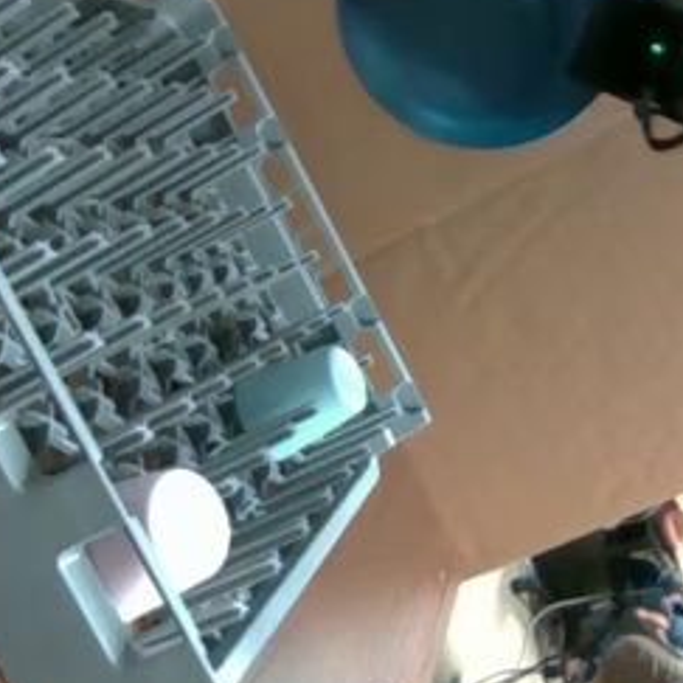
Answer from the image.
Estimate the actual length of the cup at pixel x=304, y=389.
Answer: Best guess, 10.4 centimeters.
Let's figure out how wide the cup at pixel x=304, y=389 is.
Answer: I'd estimate 6.6 centimeters.
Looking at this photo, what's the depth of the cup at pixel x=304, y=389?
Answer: The camera is 70.8 centimeters from the cup at pixel x=304, y=389.
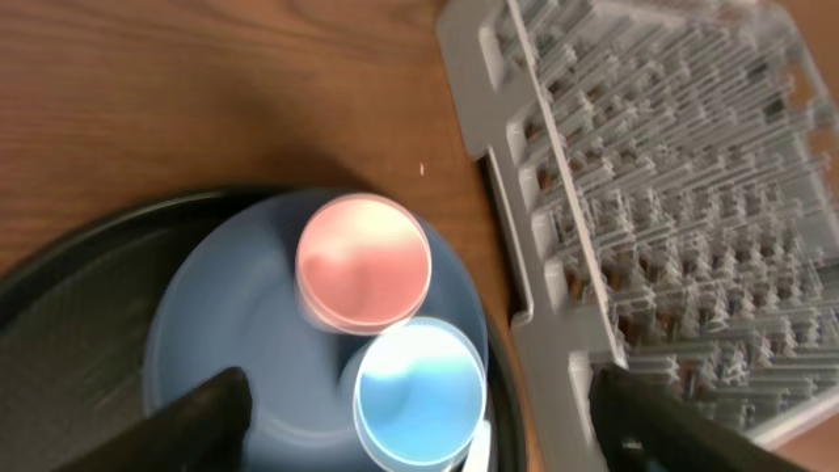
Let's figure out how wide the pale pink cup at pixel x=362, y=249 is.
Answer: I'd estimate 7.5 centimeters.
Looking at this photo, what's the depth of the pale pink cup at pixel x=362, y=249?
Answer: The camera is 25.4 centimeters from the pale pink cup at pixel x=362, y=249.
